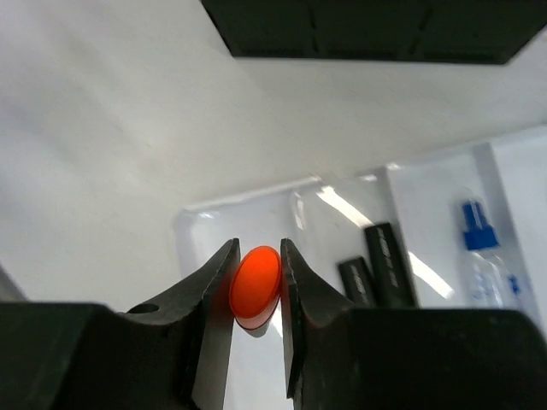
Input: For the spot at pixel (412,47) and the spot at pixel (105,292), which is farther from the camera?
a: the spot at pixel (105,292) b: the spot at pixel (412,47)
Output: a
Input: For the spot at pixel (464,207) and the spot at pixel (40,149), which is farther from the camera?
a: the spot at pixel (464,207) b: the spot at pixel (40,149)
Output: b
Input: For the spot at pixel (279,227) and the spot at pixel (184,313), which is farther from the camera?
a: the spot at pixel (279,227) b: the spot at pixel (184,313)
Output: a
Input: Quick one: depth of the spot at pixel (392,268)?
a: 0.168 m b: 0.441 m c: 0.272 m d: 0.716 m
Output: c
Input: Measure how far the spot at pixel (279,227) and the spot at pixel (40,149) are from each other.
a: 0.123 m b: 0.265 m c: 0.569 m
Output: b
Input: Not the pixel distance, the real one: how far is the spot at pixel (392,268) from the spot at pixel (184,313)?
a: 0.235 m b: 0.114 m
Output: a
